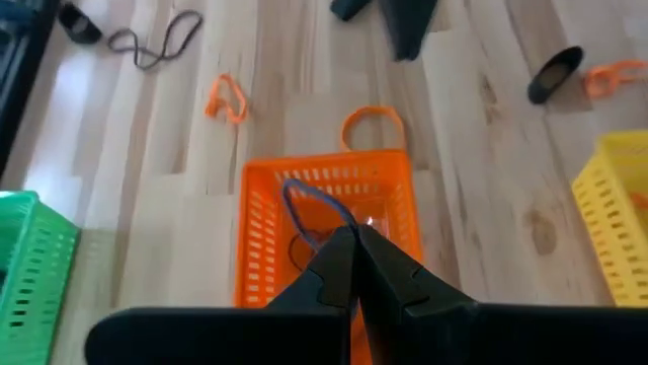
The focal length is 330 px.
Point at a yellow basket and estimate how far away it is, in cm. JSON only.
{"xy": [613, 177], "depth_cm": 19.6}
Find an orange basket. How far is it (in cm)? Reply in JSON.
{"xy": [366, 177], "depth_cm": 23.9}
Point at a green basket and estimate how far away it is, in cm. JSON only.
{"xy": [36, 232], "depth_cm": 23.6}
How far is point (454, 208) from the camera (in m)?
0.256
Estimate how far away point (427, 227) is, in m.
0.253
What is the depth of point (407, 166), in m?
0.210
